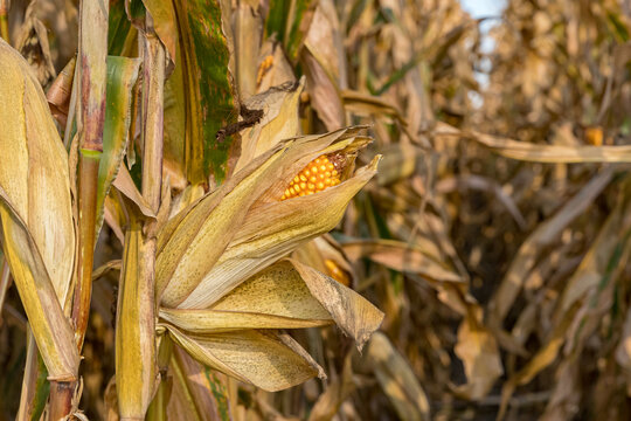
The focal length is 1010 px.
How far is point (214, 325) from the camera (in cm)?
86.6
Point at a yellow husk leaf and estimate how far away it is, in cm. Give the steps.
Position in the image: (231, 214)
Edge pixels: (157, 280), (358, 128)
Apparent size = √((358 - 157)² + (280 - 128)²) = 252 px
Real size ≈ 21.5 cm
Distance = focal length × real size / apparent size = 1010 × 21.5 / 252 = 86.2 cm
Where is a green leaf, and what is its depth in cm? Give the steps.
Position in the image: (115, 124)
Edge pixels: (98, 229), (124, 59)
Apparent size = √((124 - 98)² + (229 - 59)²) = 172 px
Real size ≈ 14.6 cm
Distance = focal length × real size / apparent size = 1010 × 14.6 / 172 = 85.7 cm
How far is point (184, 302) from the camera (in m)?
0.88
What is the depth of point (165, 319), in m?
0.88
